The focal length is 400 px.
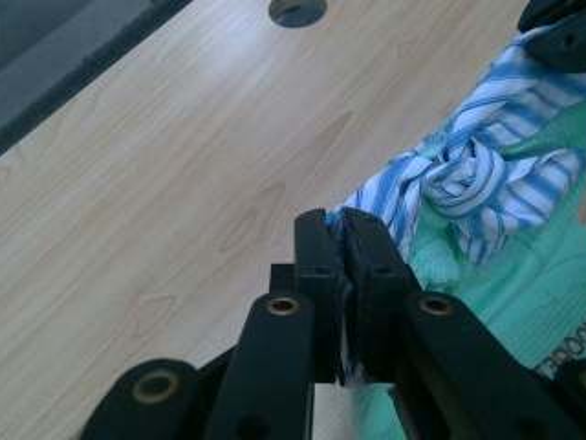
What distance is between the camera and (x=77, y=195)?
27.6 centimetres

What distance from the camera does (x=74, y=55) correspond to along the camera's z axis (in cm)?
112.8

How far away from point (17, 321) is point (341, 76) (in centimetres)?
27.1

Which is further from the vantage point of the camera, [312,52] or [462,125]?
[312,52]

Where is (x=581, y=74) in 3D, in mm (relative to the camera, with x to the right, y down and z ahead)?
(85, -43, 117)

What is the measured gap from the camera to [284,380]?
55mm

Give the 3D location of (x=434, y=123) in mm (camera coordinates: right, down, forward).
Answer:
(97, -65, 270)

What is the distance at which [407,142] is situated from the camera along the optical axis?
266 millimetres

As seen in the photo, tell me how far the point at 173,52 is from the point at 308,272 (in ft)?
0.999

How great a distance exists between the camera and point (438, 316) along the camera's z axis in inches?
2.61

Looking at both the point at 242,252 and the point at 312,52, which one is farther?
the point at 312,52

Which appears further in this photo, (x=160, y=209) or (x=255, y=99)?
(x=255, y=99)

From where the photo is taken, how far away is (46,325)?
0.240 m

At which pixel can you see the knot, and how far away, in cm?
[464, 180], 10.0 cm

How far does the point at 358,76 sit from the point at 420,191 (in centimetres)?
21.9

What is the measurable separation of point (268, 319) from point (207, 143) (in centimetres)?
23.3

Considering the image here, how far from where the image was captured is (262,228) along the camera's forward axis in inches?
9.89

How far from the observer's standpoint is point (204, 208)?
261 mm
